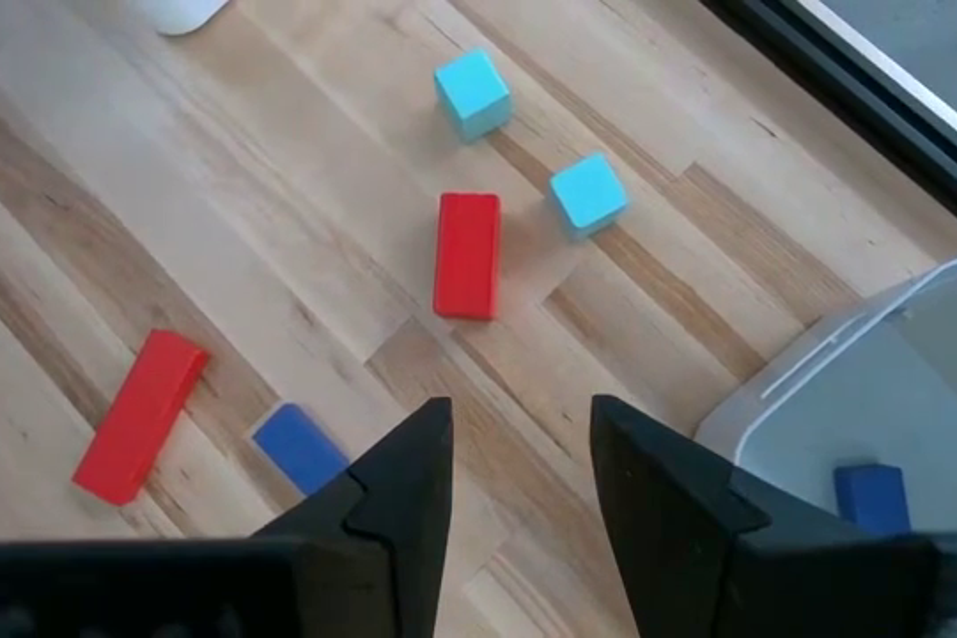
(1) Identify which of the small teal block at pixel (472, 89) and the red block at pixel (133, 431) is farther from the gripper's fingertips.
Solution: The red block
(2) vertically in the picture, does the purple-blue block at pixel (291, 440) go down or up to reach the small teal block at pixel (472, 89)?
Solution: Up
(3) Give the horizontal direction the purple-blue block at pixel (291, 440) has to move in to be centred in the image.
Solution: Right
